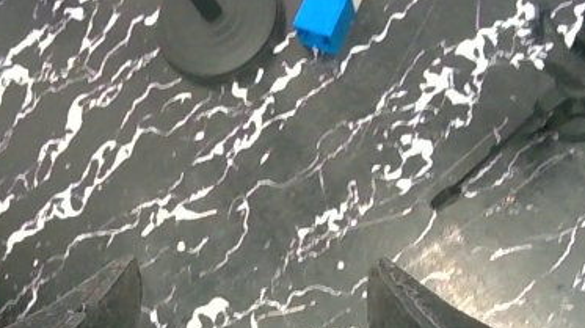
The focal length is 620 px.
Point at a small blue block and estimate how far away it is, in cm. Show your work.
Pixel: (325, 16)
Edges: (301, 6), (349, 27)
Apparent size = sqrt((349 - 301)^2 + (27 - 6)^2) = 52 px
Actual size: about 4.0 cm
Depth = focal length * actual size / apparent size = 620 * 4.0 / 52 = 47.7 cm
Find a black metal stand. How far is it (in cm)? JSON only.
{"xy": [220, 27], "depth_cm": 49.9}
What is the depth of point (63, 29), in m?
0.567
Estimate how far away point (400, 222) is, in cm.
44.0
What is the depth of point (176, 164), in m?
0.502
